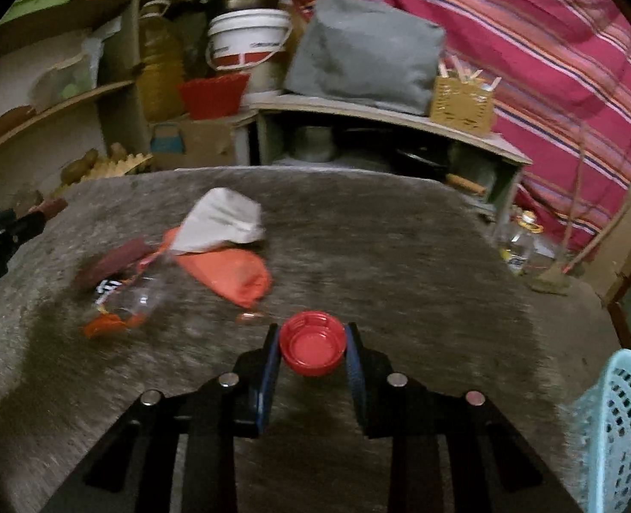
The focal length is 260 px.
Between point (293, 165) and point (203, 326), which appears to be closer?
point (203, 326)

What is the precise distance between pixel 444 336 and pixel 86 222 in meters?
0.455

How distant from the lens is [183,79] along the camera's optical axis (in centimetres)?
72.0

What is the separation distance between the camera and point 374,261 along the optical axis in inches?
9.20

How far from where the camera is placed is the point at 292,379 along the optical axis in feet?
0.492

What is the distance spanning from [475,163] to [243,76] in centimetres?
72.3

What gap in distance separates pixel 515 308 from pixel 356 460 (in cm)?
18.9

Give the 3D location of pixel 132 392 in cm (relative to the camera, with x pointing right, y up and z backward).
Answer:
(-12.3, -9.1, -12.8)

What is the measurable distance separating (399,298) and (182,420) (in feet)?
0.582

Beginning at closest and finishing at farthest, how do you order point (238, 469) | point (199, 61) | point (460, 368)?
point (238, 469) → point (460, 368) → point (199, 61)

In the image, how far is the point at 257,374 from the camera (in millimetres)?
81

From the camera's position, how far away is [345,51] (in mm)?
569

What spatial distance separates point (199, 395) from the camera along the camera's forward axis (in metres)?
0.066

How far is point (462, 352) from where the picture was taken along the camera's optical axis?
160mm

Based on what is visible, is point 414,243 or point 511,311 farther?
point 414,243

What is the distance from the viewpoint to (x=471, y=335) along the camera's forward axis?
0.559ft

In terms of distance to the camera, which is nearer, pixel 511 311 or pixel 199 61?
pixel 511 311

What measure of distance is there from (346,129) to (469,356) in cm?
78.2

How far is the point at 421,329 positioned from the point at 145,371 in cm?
20.0

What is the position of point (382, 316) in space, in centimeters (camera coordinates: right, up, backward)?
(4.9, -4.4, -18.8)

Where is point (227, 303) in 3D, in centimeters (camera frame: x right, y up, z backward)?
(-6.8, -3.6, -19.3)

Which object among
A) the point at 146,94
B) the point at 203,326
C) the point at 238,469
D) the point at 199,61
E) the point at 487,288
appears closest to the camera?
the point at 238,469

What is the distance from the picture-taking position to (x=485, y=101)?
484mm
